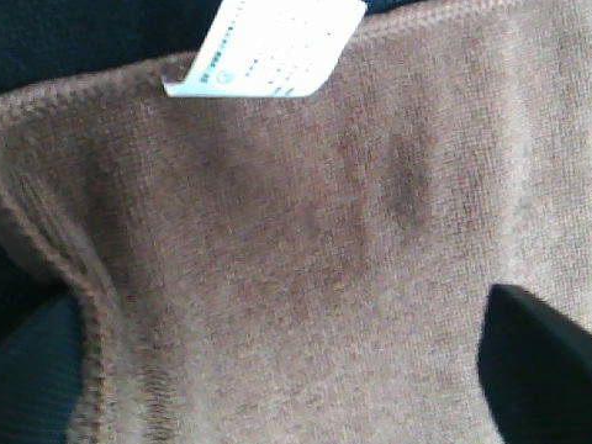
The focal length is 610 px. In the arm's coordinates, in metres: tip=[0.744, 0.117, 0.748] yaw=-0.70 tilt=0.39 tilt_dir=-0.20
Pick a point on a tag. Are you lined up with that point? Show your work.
Tag: at (262, 51)
Spot straight below the gripper: (251, 294)
Error right in the picture: about -0.001 m
Error up in the picture: about 0.054 m
Picture right, in the arm's axes = (cos(yaw), sin(yaw)) = (cos(-0.70), sin(-0.70)) = (0.765, -0.644)
Picture up, in the arm's axes = (-sin(yaw), cos(yaw)) = (0.644, 0.765)
Move = error right * picture right + error up * picture up = -0.001 * (0.765, -0.644) + 0.054 * (0.644, 0.765) = (0.034, 0.042) m
New position = tip + move = (0.744, 0.117) + (0.034, 0.042) = (0.778, 0.159) m
Distance to move = sqrt(0.034^2 + 0.042^2) = 0.054 m
Lined up (within 0.02 m)? 0.054 >= 0.02, so no
